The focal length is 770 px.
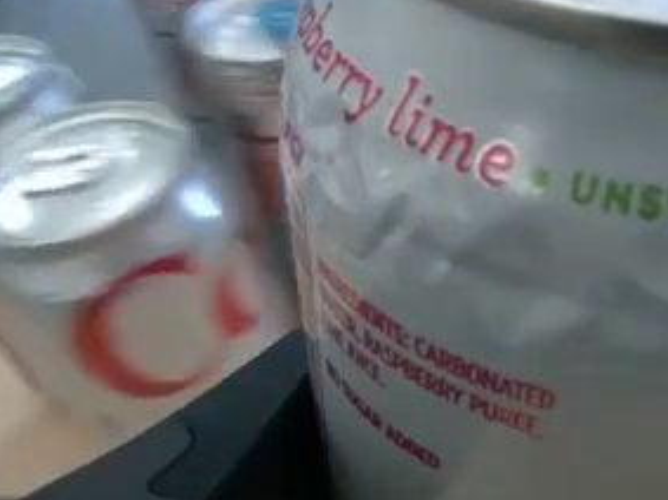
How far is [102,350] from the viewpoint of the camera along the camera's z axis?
0.655 feet

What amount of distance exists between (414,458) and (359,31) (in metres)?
0.039

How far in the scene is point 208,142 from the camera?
8.54 inches

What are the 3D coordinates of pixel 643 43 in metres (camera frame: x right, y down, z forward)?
(0.021, -0.014, 0.048)

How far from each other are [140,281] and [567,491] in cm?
14.1

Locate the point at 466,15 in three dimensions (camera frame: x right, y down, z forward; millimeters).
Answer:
(10, -17, 55)

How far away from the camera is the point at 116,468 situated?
0.224 ft

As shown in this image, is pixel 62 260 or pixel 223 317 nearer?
pixel 62 260

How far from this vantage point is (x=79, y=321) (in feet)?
0.632

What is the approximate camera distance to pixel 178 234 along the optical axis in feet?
0.624

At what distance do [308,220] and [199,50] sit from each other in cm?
15.4

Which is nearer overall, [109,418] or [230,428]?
[230,428]

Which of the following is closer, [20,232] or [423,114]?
[423,114]

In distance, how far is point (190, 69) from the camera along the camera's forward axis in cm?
21.7

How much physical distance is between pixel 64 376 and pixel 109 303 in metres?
0.035

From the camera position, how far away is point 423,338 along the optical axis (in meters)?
0.063

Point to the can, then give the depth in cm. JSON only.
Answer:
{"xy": [662, 211], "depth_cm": 5.1}

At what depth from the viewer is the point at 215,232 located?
197 mm
